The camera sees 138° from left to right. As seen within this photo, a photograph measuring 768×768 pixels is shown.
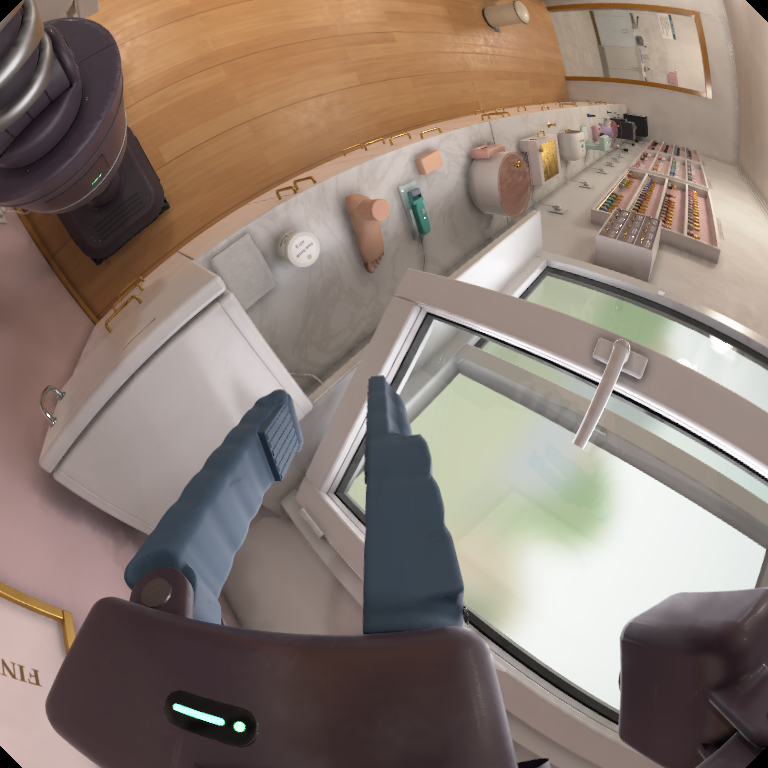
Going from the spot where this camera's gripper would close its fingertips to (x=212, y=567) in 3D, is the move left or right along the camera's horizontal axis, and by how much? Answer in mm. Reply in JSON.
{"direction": "left", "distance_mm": 54}

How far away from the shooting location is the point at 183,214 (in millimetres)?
1123

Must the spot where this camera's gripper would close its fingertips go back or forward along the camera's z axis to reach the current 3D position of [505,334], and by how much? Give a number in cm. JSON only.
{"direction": "forward", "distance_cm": 22.9}

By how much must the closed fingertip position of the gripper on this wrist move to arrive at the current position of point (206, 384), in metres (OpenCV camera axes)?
(-0.258, -0.011, 0.232)

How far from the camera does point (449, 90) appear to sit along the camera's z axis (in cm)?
164.7

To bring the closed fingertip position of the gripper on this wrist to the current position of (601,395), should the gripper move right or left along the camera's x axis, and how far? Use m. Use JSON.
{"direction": "right", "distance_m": 0.237}

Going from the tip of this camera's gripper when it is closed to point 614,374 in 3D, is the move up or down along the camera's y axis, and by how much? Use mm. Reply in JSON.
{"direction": "up", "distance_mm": 22}

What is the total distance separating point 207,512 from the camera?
9.6 cm

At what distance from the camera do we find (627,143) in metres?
2.178

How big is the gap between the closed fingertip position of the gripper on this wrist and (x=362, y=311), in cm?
84.7

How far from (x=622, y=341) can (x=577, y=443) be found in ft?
0.408

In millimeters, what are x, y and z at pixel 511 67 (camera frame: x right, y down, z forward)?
(1268, -3148, 1843)

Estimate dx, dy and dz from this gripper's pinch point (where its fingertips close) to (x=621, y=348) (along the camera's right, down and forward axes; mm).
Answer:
(263, -50, 81)

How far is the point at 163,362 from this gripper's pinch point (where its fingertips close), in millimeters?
347

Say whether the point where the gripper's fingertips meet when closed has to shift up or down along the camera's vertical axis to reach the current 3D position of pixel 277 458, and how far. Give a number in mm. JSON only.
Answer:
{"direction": "down", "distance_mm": 26}

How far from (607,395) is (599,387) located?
0.042ft

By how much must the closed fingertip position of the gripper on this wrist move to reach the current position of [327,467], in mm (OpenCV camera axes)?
(-99, 145, 385)

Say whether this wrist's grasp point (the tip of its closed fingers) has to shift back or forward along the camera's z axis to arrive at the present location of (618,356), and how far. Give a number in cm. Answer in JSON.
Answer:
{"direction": "forward", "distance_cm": 8.2}

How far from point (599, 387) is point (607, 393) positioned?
1.1 centimetres

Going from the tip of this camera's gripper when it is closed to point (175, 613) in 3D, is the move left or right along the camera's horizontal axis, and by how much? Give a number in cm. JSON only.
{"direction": "left", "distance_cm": 4.7}
